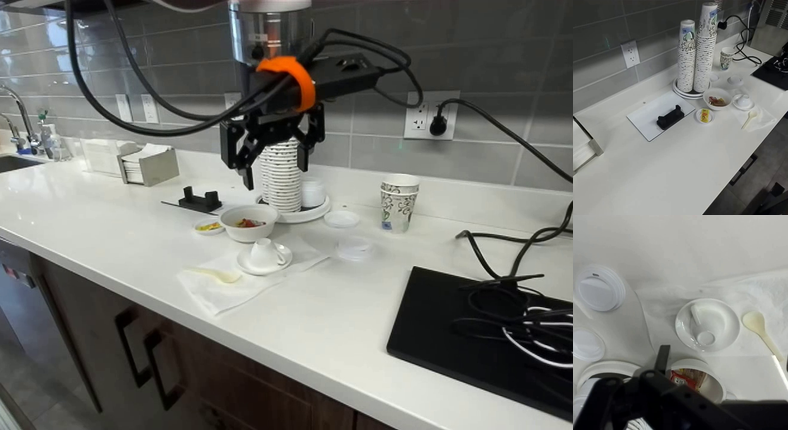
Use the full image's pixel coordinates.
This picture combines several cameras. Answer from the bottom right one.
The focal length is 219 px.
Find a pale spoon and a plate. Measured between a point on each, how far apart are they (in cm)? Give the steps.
Pale spoon: pixel (757, 324), depth ~ 39.4 cm
Plate: pixel (732, 325), depth ~ 39.7 cm
Gap in the image plane ~ 4.4 cm
Depth gap = 39.7 - 39.4 = 0.3 cm
Distance = sqrt(gap in the image plane**2 + depth gap**2) = sqrt(4.4**2 + 0.3**2) = 4.4 cm
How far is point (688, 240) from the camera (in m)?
0.335
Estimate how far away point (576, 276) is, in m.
0.393
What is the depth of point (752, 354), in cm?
44.0
